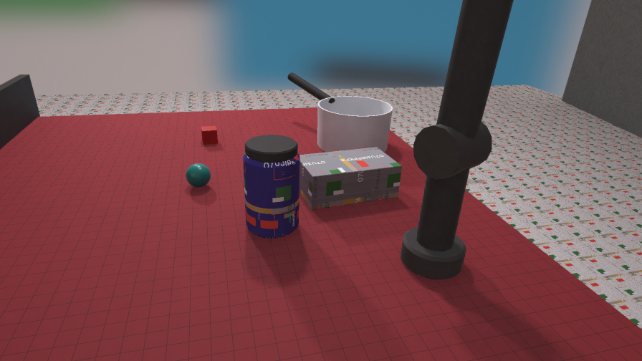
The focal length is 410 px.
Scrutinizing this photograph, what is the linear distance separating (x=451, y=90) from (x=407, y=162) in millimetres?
442

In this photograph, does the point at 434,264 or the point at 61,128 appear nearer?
the point at 434,264

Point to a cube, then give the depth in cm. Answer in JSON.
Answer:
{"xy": [209, 135], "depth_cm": 92.9}

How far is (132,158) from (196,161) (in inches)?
5.20

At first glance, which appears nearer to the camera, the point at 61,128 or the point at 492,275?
the point at 492,275

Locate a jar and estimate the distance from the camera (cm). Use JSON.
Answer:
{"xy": [271, 185], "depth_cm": 56.0}

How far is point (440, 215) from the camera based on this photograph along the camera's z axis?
510mm

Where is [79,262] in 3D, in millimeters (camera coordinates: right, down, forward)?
(-316, 107, 536)

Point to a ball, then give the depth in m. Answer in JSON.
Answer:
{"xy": [198, 175], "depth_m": 0.718}

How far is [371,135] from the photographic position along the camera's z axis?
2.900 ft

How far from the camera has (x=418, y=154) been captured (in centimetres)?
49.4

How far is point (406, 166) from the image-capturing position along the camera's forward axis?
2.848ft

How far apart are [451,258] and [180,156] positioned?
1.958ft

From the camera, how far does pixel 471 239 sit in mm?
623

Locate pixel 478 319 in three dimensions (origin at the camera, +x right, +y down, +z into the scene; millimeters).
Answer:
(182, 161, 472)

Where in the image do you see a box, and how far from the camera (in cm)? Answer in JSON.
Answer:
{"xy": [347, 177], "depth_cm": 68.2}

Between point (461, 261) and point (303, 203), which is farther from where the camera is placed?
point (303, 203)

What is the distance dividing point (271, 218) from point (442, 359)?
11.24 inches

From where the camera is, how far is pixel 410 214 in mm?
685

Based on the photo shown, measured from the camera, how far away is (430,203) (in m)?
0.511

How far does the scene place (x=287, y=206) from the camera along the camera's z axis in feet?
1.916
